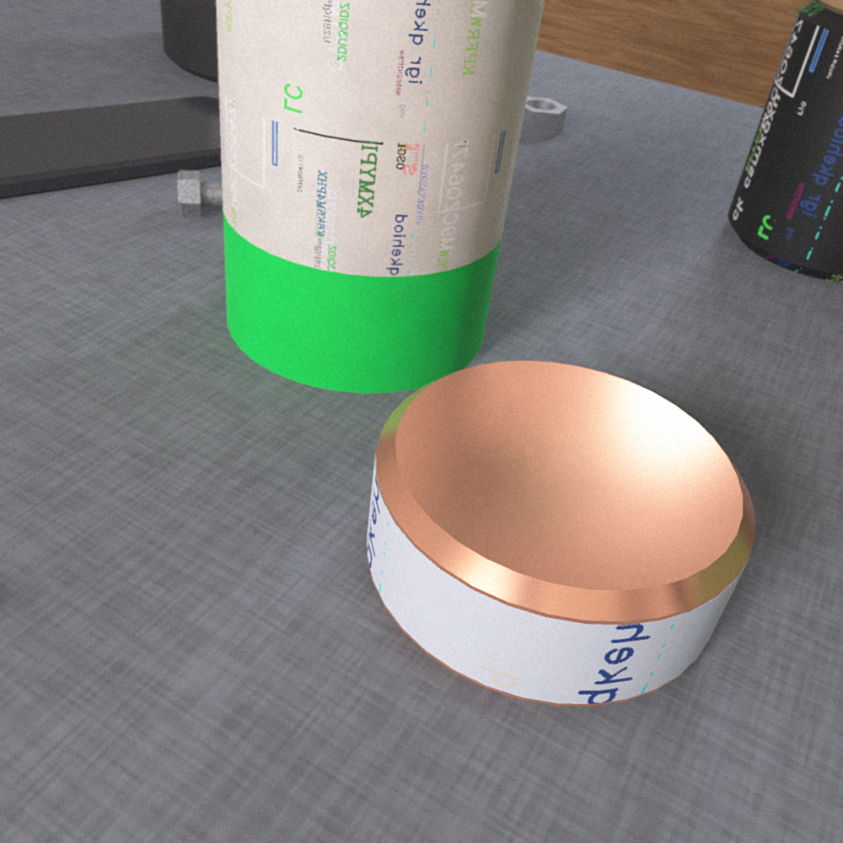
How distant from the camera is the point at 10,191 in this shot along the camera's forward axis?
335 mm

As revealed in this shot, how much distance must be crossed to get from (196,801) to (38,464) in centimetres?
10.4

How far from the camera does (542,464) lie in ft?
0.615

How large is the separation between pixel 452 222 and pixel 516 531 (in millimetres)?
101

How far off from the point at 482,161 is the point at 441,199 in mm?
15

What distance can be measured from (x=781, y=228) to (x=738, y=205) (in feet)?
0.091

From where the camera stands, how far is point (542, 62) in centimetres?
58.9

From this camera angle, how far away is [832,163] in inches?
13.04

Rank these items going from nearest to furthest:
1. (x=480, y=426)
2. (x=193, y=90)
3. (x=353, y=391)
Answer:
(x=480, y=426) → (x=353, y=391) → (x=193, y=90)

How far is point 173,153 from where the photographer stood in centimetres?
37.1

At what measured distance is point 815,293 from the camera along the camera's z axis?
0.350m

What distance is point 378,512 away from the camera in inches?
7.29

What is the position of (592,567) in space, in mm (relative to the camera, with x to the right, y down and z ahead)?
(33, 28, 164)

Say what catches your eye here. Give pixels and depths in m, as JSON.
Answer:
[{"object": "nut", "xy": [543, 118], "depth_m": 0.459}]

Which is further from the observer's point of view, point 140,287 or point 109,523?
point 140,287

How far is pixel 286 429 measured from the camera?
243mm

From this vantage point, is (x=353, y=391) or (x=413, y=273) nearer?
(x=413, y=273)

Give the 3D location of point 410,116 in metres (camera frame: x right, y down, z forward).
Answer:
(-0.003, -0.075, 0.211)
